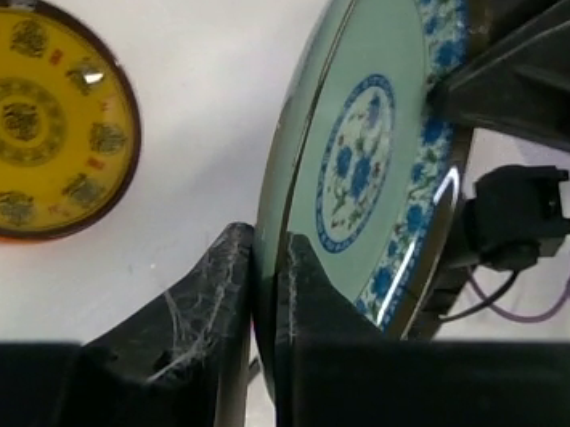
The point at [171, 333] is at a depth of 9 centimetres.
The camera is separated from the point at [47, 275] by 37 centimetres.
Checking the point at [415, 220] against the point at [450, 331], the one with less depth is the point at [415, 220].
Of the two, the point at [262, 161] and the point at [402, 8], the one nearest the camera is the point at [402, 8].
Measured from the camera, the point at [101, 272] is 40 centimetres away.
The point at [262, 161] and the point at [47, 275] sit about 20 centimetres from each other.
